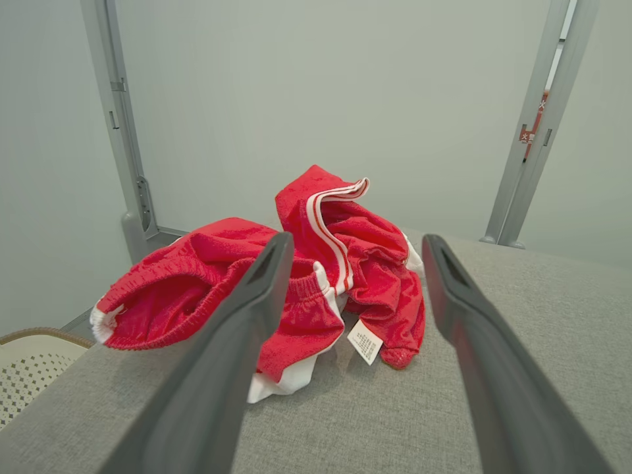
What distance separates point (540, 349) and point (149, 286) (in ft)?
1.061

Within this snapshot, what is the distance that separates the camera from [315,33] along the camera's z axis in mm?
666

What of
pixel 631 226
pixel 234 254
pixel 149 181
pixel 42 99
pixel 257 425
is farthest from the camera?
pixel 149 181

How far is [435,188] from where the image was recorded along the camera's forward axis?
727 mm

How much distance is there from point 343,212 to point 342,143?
485 millimetres

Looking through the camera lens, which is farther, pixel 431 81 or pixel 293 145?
pixel 293 145

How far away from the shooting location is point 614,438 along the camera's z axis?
0.651 ft

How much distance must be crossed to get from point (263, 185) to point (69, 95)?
431 millimetres

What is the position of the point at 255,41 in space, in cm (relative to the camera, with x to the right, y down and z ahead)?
(-13.5, -43.8, 71.5)

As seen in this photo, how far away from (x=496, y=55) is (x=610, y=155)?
1.006 ft

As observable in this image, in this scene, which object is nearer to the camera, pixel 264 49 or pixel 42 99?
pixel 42 99

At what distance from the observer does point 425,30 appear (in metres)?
0.595

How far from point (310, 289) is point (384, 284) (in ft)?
0.258

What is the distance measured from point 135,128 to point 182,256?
0.856 meters

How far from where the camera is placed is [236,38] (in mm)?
726

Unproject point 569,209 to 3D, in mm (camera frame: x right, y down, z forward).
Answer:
(551, -60, 644)

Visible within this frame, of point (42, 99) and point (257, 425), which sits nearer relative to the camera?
point (257, 425)

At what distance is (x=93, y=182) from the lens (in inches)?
26.12

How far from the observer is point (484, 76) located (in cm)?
59.5

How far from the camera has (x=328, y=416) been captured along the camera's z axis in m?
0.225

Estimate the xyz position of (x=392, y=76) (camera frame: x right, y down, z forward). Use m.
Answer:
(0.159, -0.338, 0.653)

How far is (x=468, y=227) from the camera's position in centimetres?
74.0

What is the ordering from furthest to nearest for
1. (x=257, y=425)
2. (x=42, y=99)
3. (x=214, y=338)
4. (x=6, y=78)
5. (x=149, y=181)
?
(x=149, y=181)
(x=42, y=99)
(x=6, y=78)
(x=257, y=425)
(x=214, y=338)
